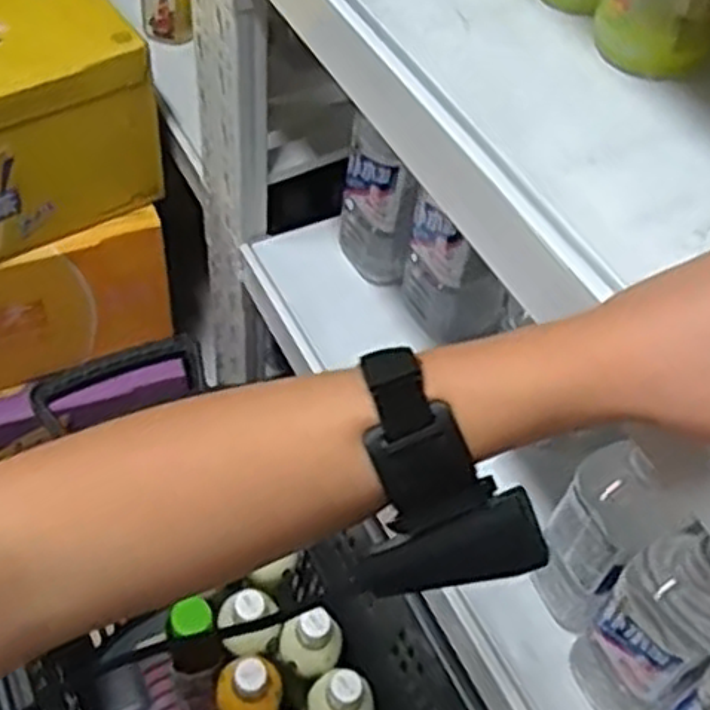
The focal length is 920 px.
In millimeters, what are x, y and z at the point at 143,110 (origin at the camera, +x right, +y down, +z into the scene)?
(-225, -261, 948)

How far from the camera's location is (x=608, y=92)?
488mm

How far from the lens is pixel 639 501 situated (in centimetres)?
57.3

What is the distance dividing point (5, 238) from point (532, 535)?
76.1cm

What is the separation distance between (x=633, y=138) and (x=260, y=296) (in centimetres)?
53.4

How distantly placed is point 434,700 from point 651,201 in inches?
23.49

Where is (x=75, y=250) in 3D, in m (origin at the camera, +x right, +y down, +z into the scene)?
(-0.314, -0.119, 1.016)

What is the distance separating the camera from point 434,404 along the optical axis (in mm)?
344

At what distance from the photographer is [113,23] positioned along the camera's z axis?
908 mm

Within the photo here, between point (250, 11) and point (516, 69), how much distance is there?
0.290 metres

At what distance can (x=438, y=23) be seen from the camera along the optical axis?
1.683 ft

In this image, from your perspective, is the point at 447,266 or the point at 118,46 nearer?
the point at 447,266

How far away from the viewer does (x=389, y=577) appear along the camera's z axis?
381 mm

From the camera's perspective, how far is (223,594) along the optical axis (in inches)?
38.74

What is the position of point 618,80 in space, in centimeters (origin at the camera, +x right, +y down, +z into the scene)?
(14.6, -15.2, 49.5)

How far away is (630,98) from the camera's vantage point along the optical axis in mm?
488

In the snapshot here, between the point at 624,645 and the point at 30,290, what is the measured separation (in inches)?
29.00

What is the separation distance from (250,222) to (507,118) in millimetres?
479

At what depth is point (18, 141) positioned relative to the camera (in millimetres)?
882
